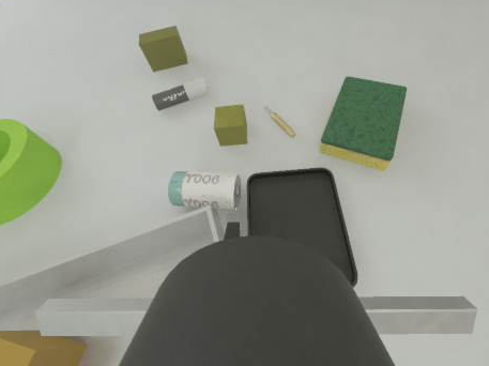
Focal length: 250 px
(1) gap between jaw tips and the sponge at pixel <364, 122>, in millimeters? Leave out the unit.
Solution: 176
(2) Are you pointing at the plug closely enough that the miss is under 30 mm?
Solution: no
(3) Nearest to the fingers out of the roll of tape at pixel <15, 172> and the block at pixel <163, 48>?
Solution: roll of tape
